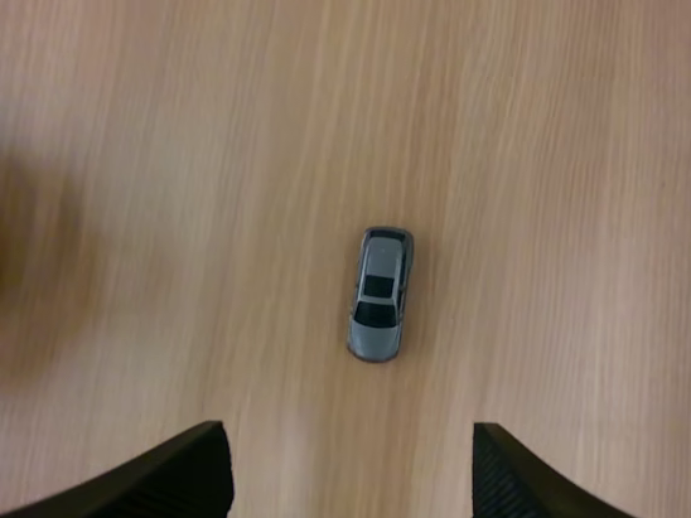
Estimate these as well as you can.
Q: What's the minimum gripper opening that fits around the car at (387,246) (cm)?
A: 2.4 cm.
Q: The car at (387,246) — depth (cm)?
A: 24.0 cm.
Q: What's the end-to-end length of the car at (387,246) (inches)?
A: 2.7 in.
